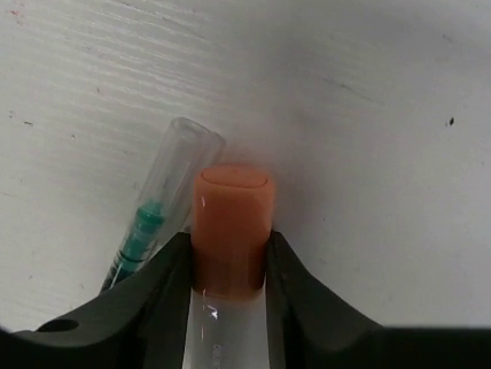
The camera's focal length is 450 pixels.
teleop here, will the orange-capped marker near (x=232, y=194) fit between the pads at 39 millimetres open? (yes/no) Yes
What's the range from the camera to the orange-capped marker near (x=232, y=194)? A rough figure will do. 12 centimetres
